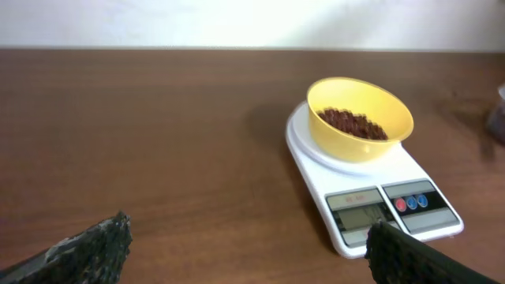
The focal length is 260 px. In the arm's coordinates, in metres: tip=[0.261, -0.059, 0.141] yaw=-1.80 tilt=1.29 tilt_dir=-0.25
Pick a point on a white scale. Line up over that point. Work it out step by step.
White scale: pixel (383, 189)
Spot straight below the gripper: below the picture
Error right in the picture ≈ 0.161 m
Error up in the picture ≈ 0.134 m
Picture right, in the arm's axes = (cos(yaw), sin(yaw)) = (cos(-1.80), sin(-1.80)) = (-0.227, -0.974)
Picture up, in the arm's axes = (-sin(yaw), cos(yaw)) = (0.974, -0.227)
Move = error right × picture right + error up × picture up = 0.161 × (-0.227, -0.974) + 0.134 × (0.974, -0.227) = (0.094, -0.187) m
New position = tip + move = (0.261, -0.059) + (0.094, -0.187) = (0.355, -0.246) m
Length of the move = √(0.094² + (-0.187)²) = 0.209 m
Lined up before moving (within 0.02 m)? 0.209 ≥ 0.02, so no
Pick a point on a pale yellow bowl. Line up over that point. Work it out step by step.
Pale yellow bowl: pixel (341, 93)
Spot straight below the gripper: below the picture
Error right in the picture ≈ 0.131 m
Error up in the picture ≈ 0.265 m
Picture right, in the arm's axes = (cos(yaw), sin(yaw)) = (cos(-1.80), sin(-1.80)) = (-0.227, -0.974)
Picture up, in the arm's axes = (-sin(yaw), cos(yaw)) = (0.974, -0.227)
Move = error right × picture right + error up × picture up = 0.131 × (-0.227, -0.974) + 0.265 × (0.974, -0.227) = (0.228, -0.188) m
New position = tip + move = (0.261, -0.059) + (0.228, -0.188) = (0.489, -0.247) m
Length of the move = √(0.228² + (-0.188)²) = 0.296 m
Lined up before moving (within 0.02 m)? 0.296 ≥ 0.02, so no
